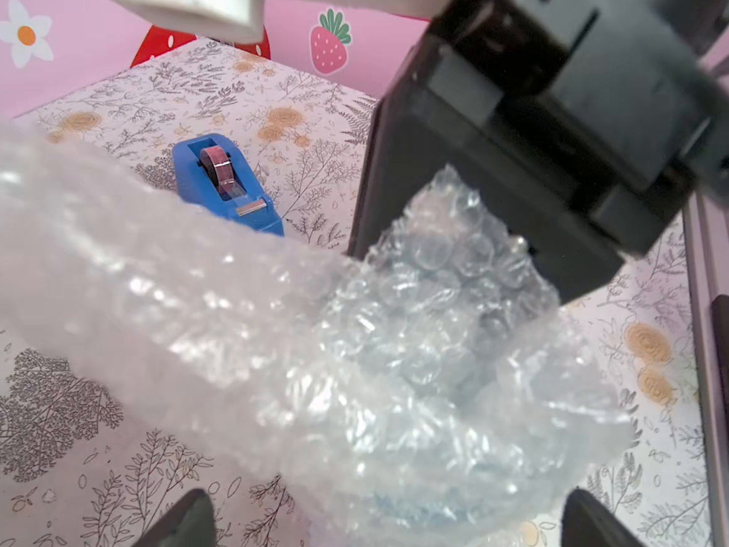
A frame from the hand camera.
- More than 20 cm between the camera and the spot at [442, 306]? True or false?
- False
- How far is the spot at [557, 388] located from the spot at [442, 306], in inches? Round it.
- Approx. 1 in
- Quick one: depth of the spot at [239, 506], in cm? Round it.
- Approx. 25 cm
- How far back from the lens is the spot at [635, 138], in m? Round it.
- Approx. 0.07 m
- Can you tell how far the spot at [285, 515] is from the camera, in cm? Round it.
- Approx. 25 cm
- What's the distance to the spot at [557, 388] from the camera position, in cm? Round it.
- Approx. 8 cm
